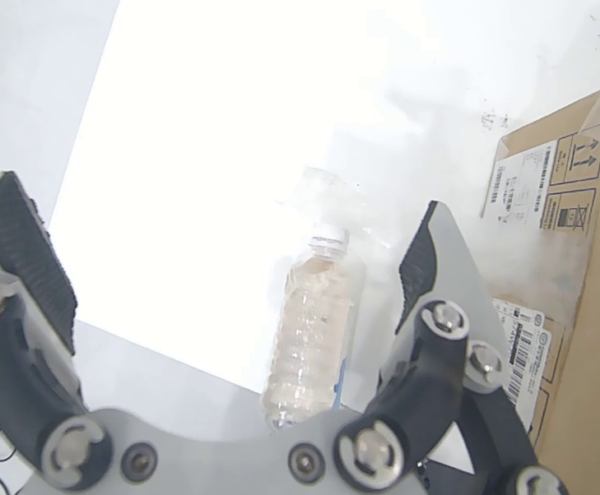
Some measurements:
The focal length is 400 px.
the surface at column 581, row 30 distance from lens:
0.374m.
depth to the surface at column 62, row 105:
0.977m.
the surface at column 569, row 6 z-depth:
0.373m.
